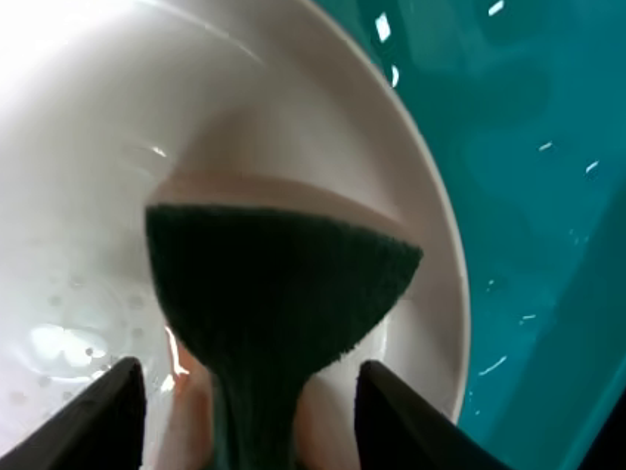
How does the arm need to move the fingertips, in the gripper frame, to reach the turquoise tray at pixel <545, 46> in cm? Right 6.8 cm / up 6.0 cm / forward 4.3 cm.
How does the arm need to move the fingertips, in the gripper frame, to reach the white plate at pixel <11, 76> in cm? Left 5.4 cm / up 5.4 cm / forward 3.9 cm.
